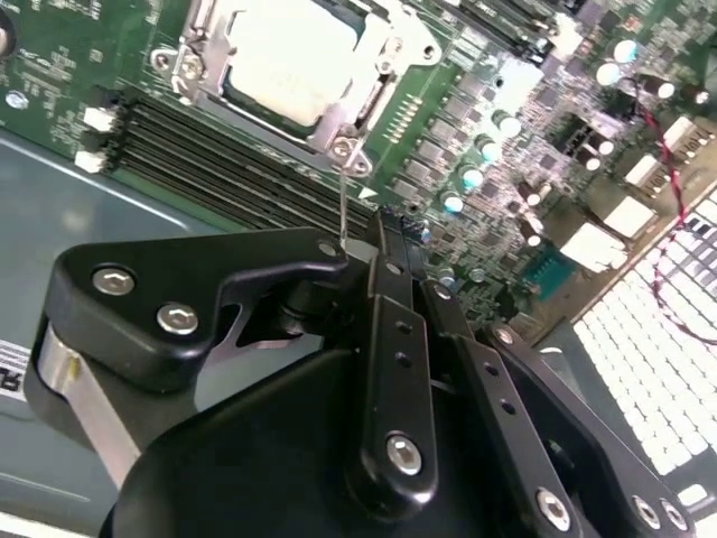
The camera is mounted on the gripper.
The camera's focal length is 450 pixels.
Quick one: depth of pixel <593, 408>? In inches, please. -> 6.9 inches
Range to pixel <409, 56>? In inches, please. -> 6.9 inches
How far from pixel <373, 145> is pixel <593, 408>? In inches, please. -> 5.6 inches
What is the distance between the camera and pixel <629, 42>? In inches, please. -> 6.6 inches
